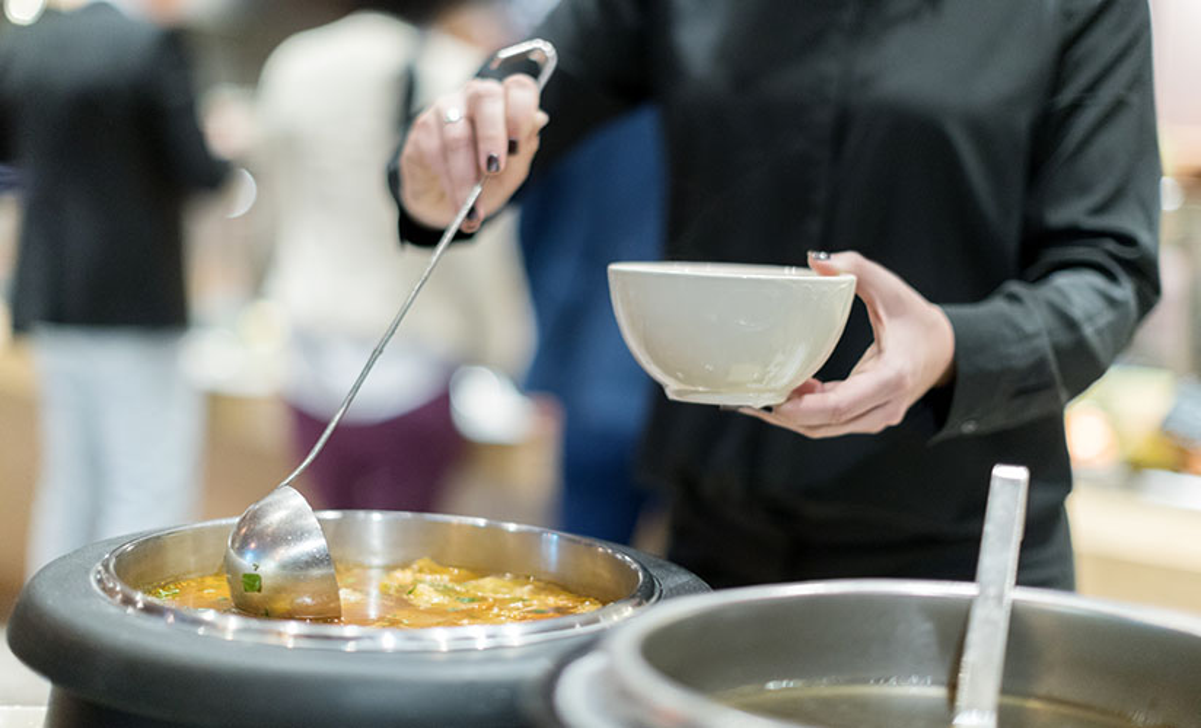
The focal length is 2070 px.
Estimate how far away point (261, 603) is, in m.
1.120
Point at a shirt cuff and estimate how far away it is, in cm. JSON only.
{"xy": [996, 372], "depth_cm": 123.5}
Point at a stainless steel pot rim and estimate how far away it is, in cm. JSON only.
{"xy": [363, 634], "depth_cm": 99.8}
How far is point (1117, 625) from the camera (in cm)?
93.9
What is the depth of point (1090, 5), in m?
1.366
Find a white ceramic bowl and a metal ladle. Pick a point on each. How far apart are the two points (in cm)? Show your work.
White ceramic bowl: pixel (729, 326), depth: about 108.8 cm
Metal ladle: pixel (286, 520), depth: about 114.0 cm
Gap in the image plane: about 26.3 cm
Depth gap = 114.0 - 108.8 = 5.2 cm
Total distance = sqrt(gap in the image plane^2 + depth gap^2) = sqrt(26.3^2 + 5.2^2) = 26.8 cm
